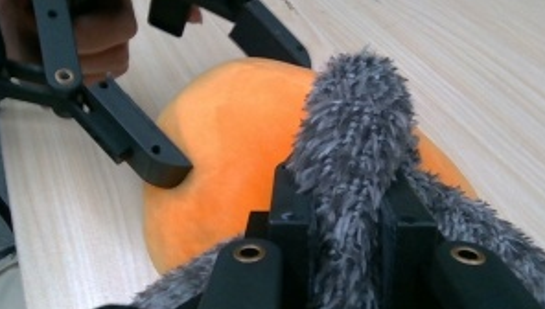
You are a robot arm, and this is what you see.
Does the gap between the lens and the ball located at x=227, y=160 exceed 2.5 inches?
Yes.
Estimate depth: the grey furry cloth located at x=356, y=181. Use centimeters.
Approximately 7.9 centimeters.
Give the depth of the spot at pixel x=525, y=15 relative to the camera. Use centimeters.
Approximately 36.9 centimeters.
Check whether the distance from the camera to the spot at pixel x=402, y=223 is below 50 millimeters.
No.
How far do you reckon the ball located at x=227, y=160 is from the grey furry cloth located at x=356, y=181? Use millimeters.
Approximately 43 millimeters.
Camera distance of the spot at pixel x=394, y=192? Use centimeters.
Approximately 7.9 centimeters.
